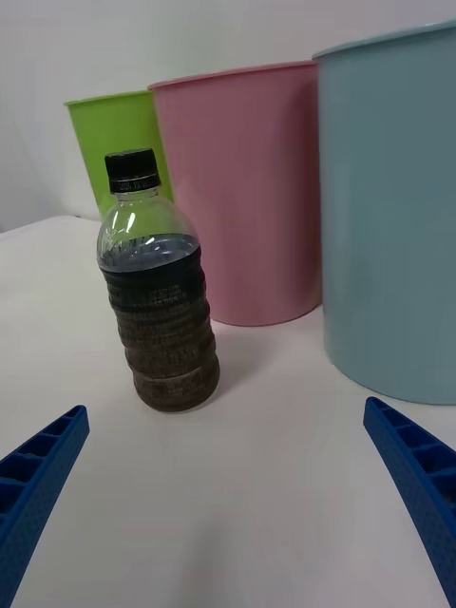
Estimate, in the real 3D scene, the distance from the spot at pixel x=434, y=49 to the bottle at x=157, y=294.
7.3 inches.
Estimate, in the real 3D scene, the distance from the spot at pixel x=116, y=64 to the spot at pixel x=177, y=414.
21.3 inches.
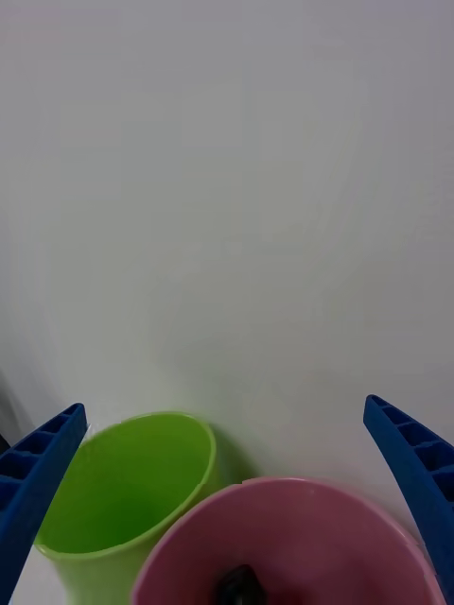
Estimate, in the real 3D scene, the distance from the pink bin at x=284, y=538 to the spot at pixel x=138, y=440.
7.7 inches.
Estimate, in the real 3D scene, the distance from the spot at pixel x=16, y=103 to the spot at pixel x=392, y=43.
16.5 inches.
